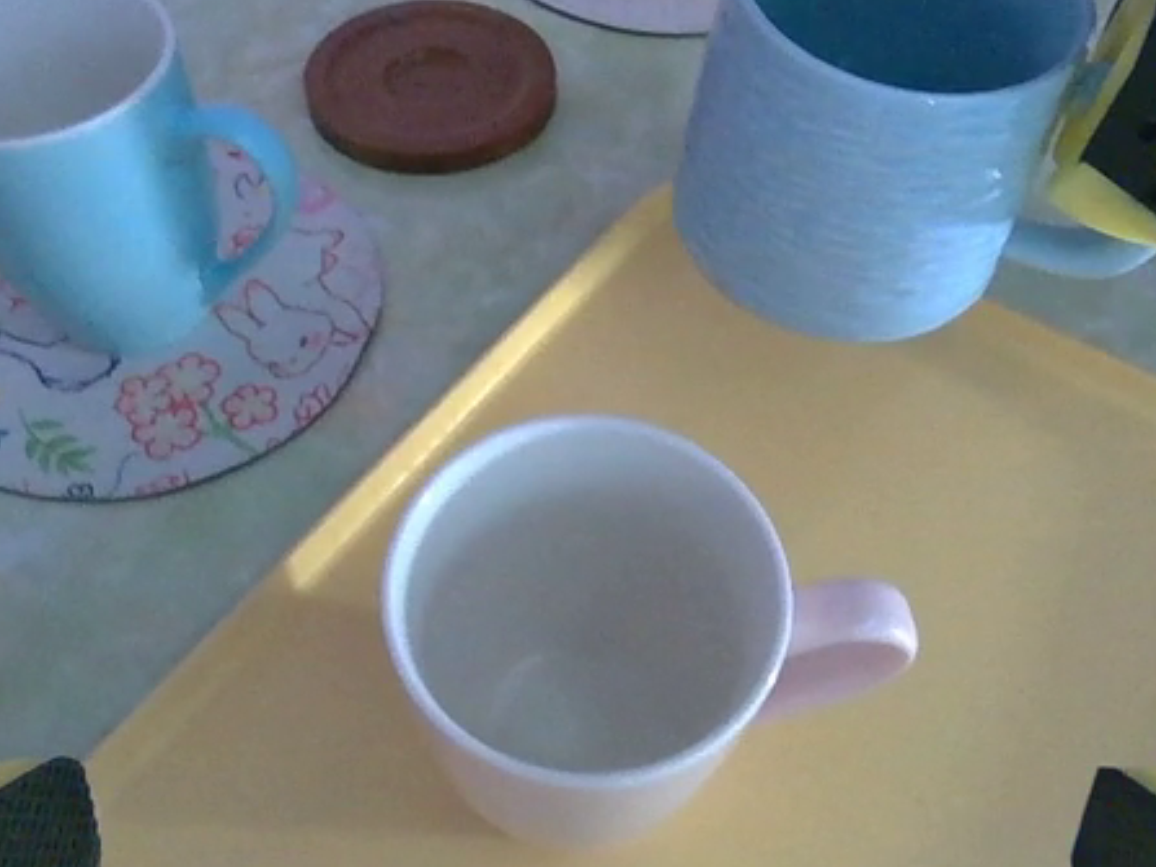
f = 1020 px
Prompt: Which of the image's two halves, right or left, should you print if you want the blue cup at (880, 109) out of the print?
Response: left

Prompt: Sorting the image centre and the blue cup at (880, 109) by x descending, which comes first, the object or the centre?
Response: the object

